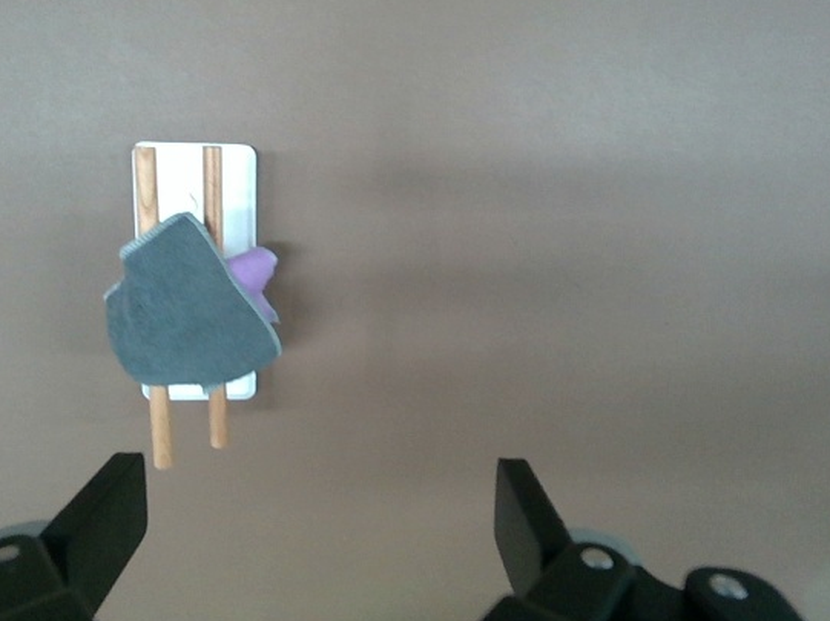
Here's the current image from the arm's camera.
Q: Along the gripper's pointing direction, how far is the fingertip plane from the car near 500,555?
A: Not visible.
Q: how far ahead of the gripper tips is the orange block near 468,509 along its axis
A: Not in view.
